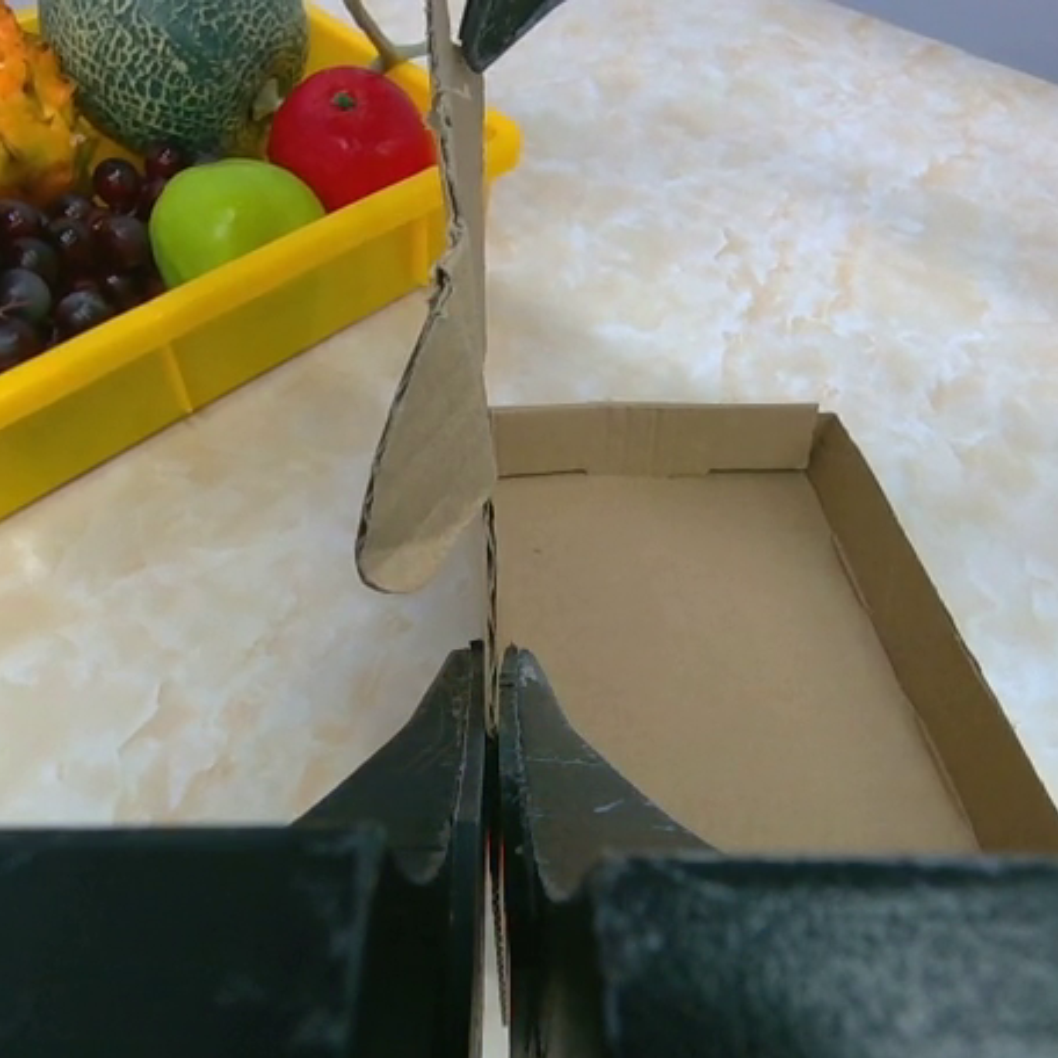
To get the green apple to the horizontal middle of the wrist-camera image, which way does it need to be moved sideways?
Right.
Should the green fruit at (191, 75) go left or right if it is to be horizontally centred in this photo?
Right.
